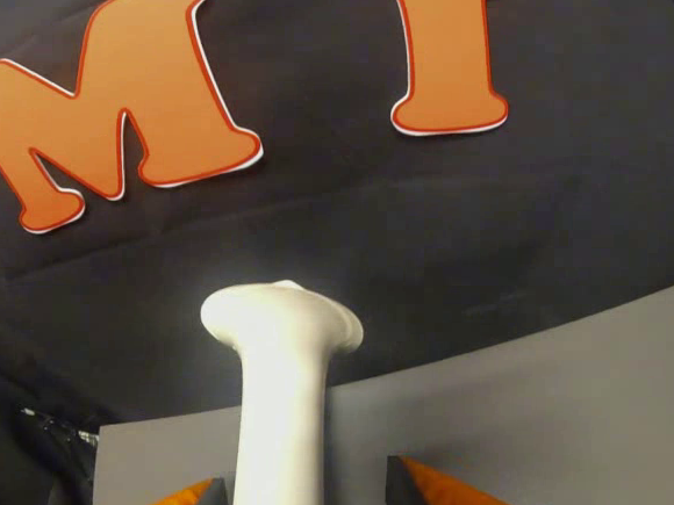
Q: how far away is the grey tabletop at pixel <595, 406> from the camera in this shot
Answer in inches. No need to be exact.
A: 6 inches
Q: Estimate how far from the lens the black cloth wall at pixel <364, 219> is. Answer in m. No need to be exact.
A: 0.52 metres
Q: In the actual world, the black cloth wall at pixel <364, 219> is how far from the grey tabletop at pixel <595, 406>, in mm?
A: 405 millimetres
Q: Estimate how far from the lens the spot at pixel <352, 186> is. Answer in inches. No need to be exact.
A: 19 inches
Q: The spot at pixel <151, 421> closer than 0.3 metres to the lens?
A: yep
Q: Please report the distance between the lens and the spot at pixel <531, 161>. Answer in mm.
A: 481 millimetres
